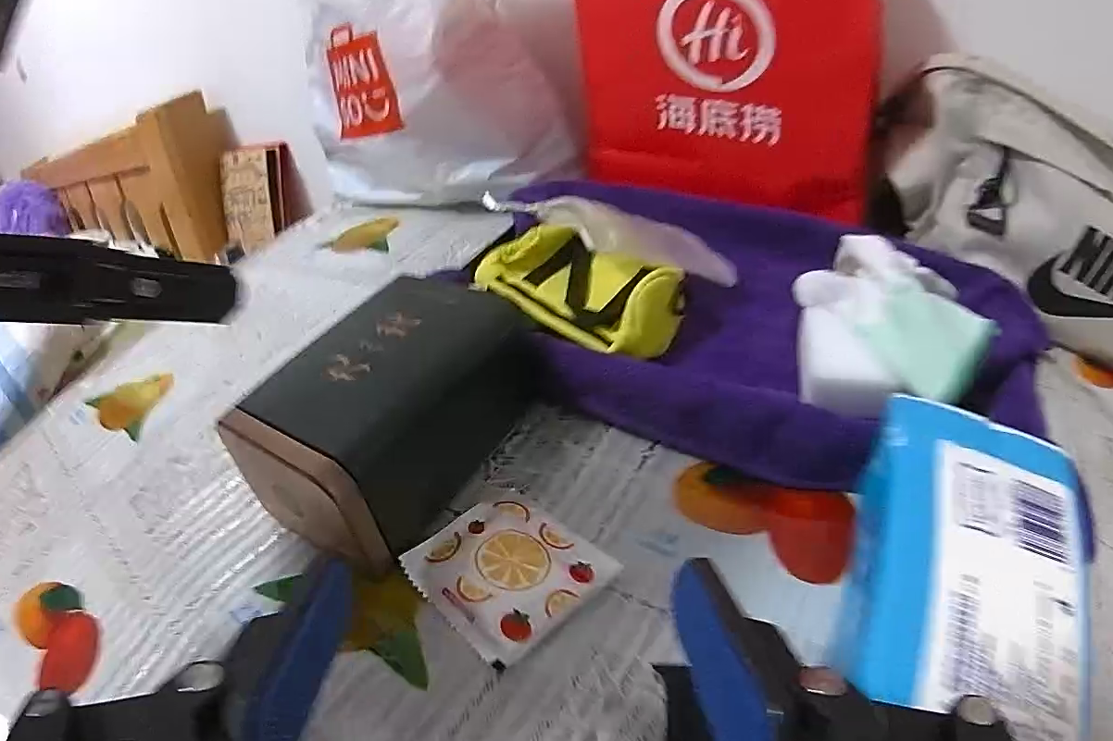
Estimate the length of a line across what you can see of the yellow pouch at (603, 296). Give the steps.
Physical size ~ 11.2 cm
Edges: (488, 253), (678, 325)
Size in the image = sqrt((678 - 488)**2 + (325 - 253)**2) = 203 px
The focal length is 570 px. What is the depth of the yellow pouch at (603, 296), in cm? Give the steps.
Depth = focal length * physical size / size in the image = 570 * 11.2 / 203 = 31.4 cm
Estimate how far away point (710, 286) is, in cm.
33.8
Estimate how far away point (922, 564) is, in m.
0.129
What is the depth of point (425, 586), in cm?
21.2
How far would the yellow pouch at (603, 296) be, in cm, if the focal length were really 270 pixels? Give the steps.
Depth = focal length * physical size / size in the image = 270 * 11.2 / 203 = 14.9 cm
